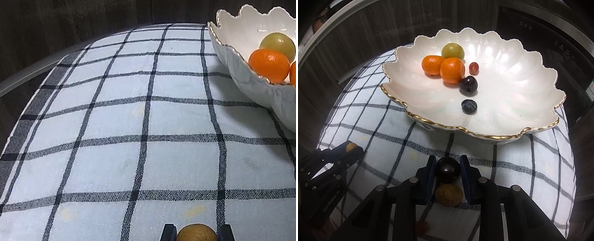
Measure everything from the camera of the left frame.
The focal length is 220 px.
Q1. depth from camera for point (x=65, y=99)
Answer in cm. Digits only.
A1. 24.6

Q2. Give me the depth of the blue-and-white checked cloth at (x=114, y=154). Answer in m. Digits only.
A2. 0.176

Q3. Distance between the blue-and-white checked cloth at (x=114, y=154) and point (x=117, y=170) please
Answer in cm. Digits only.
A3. 1.6

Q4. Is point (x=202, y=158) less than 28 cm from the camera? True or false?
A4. True.

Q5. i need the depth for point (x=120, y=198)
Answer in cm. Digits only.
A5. 14.6

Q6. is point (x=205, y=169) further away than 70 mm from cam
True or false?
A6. True.

